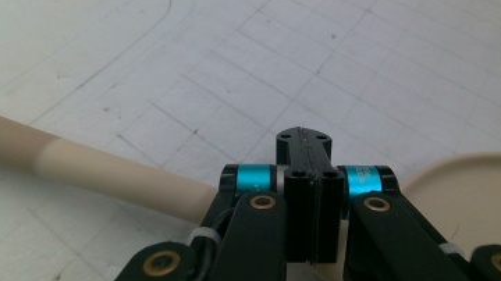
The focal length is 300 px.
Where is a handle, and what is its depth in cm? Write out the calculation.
Location: (102, 171)
Edge pixels: (84, 186), (96, 149)
Span in pixels = √((96 - 84)² + (186 - 149)²) = 39 px
Real span ≈ 1.4 cm
Distance = focal length · real span / span in pixels = 300 · 1.4 / 39 = 10.8 cm
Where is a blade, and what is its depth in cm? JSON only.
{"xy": [491, 189], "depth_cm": 12.3}
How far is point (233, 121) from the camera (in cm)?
13.0
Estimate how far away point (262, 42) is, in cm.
15.3
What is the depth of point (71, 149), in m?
0.106
